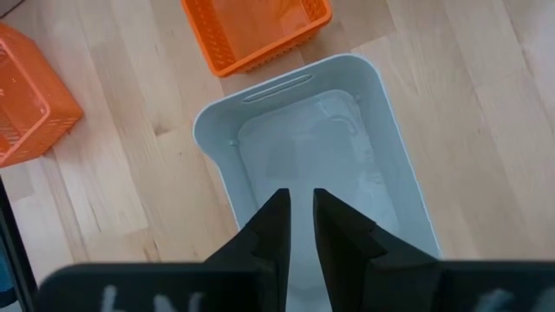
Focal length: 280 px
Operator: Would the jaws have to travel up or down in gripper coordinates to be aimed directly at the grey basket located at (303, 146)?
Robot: Down.
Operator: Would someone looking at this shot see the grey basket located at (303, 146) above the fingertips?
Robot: Yes.
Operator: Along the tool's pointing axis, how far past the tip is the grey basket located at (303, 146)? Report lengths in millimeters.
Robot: Roughly 171 mm.
